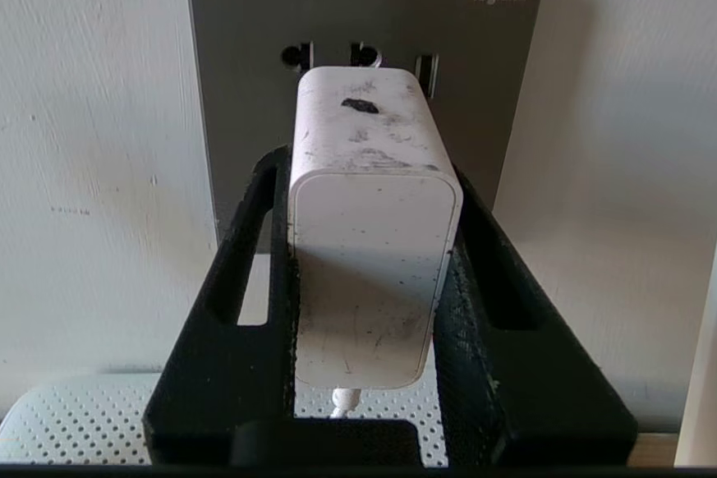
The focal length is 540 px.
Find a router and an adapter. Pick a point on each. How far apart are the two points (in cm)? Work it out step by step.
Router: at (72, 420), depth ≈ 20.7 cm
Adapter: at (371, 249), depth ≈ 9.9 cm
Gap in the image plane ≈ 13.0 cm
Depth gap = 20.7 - 9.9 = 10.8 cm
Total distance = √(gap in the image plane² + depth gap²) = √(13.0² + 10.8²) = 16.9 cm
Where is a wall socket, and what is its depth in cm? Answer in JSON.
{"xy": [245, 76], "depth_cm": 15.7}
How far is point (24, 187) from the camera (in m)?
0.182
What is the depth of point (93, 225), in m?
0.189
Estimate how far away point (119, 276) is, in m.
0.200
